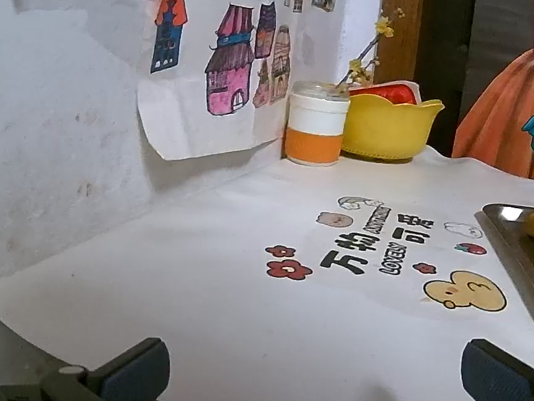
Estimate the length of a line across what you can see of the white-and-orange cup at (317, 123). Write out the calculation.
Physical size ≈ 7.7 cm
Edge pixels: (287, 120), (343, 127)
Apparent size = √((343 - 287)² + (127 - 120)²) = 56 px
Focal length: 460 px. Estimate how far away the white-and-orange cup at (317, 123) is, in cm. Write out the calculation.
Depth = focal length × physical size / apparent size = 460 × 7.7 / 56 = 63.2 cm
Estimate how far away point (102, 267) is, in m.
0.27
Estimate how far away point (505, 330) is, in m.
0.26
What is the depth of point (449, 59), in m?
0.98
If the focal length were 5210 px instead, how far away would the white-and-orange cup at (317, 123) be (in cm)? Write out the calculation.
Depth = focal length × physical size / apparent size = 5210 × 7.7 / 56 = 716.4 cm
